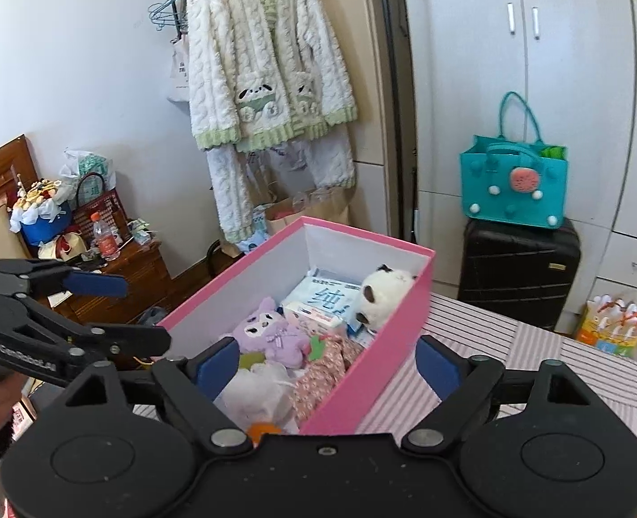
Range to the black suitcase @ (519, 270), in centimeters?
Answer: 79.8 centimeters
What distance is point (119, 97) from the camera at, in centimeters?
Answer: 109.2 centimeters
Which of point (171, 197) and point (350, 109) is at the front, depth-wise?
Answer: point (350, 109)
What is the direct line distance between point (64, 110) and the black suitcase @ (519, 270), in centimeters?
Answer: 166.9 centimeters
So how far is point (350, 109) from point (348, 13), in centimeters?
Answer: 38.1 centimeters
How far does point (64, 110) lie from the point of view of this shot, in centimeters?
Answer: 92.5 centimeters
